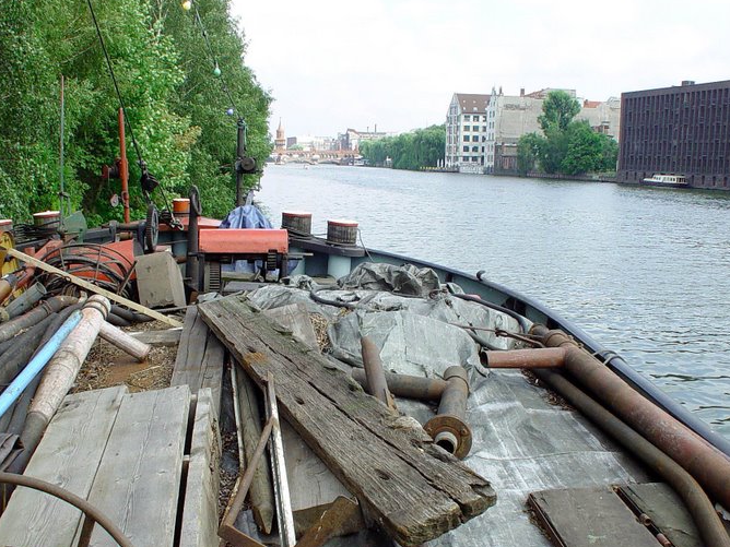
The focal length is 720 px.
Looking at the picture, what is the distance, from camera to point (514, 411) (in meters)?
5.12

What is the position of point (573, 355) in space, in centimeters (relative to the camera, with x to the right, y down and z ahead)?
(168, 66, 571)

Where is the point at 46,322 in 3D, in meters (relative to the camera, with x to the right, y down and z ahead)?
(-2.44, 0.38, 5.51)

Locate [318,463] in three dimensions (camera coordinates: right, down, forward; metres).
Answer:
(-0.23, 0.95, 3.52)

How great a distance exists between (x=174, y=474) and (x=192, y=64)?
99.9 feet

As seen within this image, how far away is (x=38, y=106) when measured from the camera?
13236 mm

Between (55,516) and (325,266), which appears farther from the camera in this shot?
(325,266)

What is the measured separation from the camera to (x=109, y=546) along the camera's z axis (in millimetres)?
2415

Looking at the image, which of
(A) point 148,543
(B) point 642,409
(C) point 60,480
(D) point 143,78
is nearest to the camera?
(A) point 148,543

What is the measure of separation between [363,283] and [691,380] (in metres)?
7.09

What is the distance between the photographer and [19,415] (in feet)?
13.1

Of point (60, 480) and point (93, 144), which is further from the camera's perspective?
point (93, 144)

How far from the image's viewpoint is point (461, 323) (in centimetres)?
678

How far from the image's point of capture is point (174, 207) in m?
13.9

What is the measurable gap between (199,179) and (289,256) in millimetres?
18823

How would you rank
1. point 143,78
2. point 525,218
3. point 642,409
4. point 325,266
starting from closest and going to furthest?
point 642,409, point 325,266, point 143,78, point 525,218

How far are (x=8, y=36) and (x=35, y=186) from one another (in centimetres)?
370

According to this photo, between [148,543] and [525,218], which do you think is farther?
[525,218]

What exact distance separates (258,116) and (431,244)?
1373 centimetres

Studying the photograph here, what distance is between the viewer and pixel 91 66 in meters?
19.2

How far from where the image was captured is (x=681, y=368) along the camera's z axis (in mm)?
13200

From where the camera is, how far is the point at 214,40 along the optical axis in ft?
103

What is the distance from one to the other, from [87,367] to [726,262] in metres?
26.6
